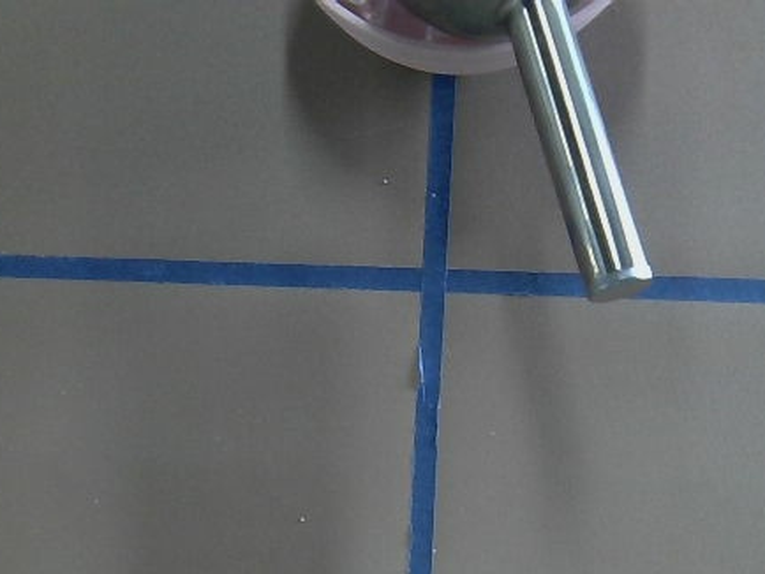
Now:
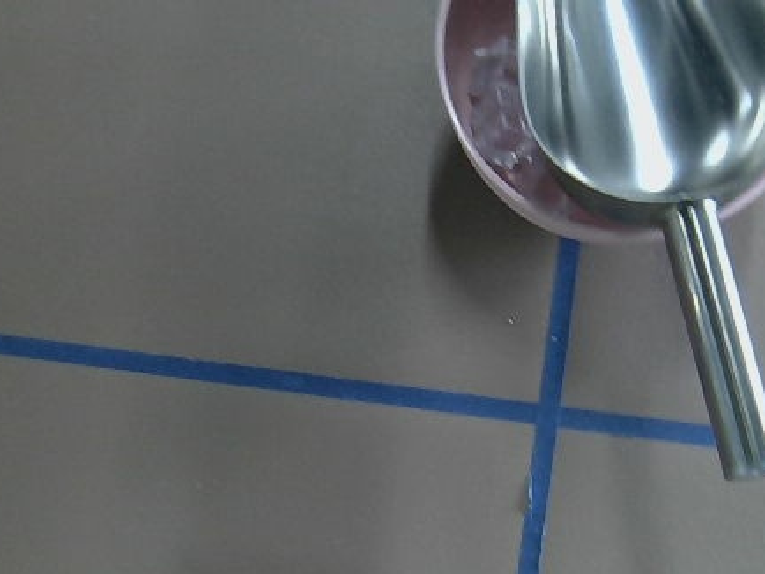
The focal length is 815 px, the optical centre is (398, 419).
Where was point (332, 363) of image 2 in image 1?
[195, 245]
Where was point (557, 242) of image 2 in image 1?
[428, 85]
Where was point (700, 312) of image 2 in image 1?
[549, 110]
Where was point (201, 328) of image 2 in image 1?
[50, 220]
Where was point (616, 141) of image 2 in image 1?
out of view
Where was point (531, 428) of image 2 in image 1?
[417, 296]
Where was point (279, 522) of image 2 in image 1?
[154, 422]
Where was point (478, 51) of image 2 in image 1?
out of view
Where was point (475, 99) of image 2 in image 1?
out of view
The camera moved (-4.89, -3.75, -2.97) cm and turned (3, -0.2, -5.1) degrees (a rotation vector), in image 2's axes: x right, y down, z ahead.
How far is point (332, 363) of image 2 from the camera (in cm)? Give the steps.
In image 1: (195, 245)
Lens distortion: small
Without the rotation = (195, 245) rotated by (-3, 0.2, 5.1) degrees = (214, 272)
Shift in x = 214 - 332 = -118 px
Pixels from centre = 214 - 398 = -184 px
Depth = (focal length × move right - pixels from centre × move ahead) / shift = (815 × (-4.89) - (-184) × (-2.97)) / (-118) = (-3985.35 - 546.48) / (-118) = -4531.83 / (-118) = 38.4 cm
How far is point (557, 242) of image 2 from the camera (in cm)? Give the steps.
In image 1: (428, 85)
Lens distortion: small
Without the rotation = (428, 85) rotated by (-3, 0.2, 5.1) degrees = (457, 138)
Shift in y = 138 - 242 = -104 px
Pixels from centre = 138 - 419 = -281 px
Depth = (focal length × move down - pixels from centre × move ahead) / shift = (815 × (-3.75) - (-281) × (-2.97)) / (-104) = (-3056.25 - 834.57) / (-104) = -3890.82 / (-104) = 37.4 cm
